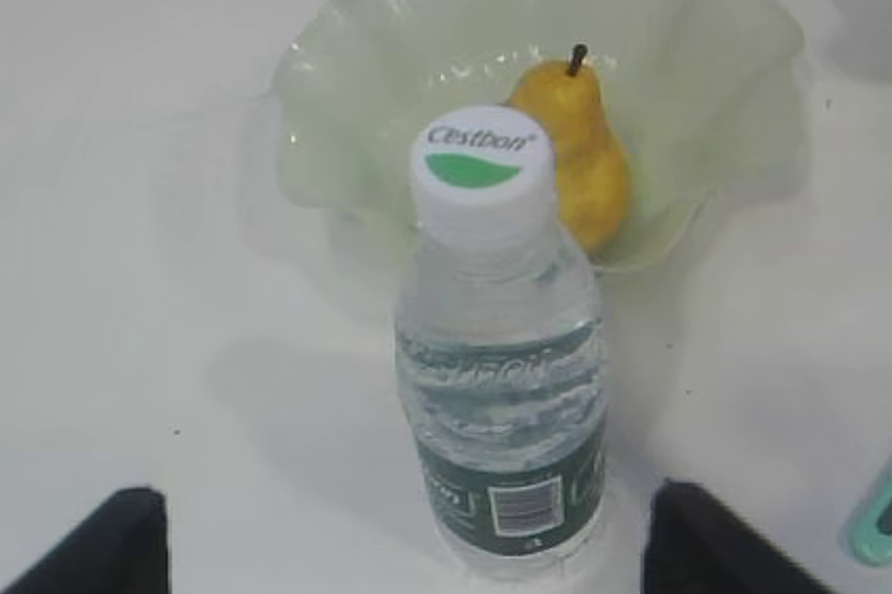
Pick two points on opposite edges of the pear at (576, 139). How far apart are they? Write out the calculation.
Actual size ≈ 7.3 cm
Opposite edges: (542, 64), (618, 229)
Apparent size = sqrt((618 - 542)^2 + (229 - 64)^2) = 182 px
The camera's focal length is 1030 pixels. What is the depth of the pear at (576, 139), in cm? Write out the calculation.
Distance from the camera = focal length * actual size / apparent size = 1030 * 7.3 / 182 = 41.3 cm
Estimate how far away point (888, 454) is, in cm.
35.8
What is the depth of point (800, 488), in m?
0.356
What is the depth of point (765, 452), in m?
0.366
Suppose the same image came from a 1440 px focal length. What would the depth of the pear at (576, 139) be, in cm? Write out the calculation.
Distance from the camera = focal length * actual size / apparent size = 1440 * 7.3 / 182 = 57.8 cm
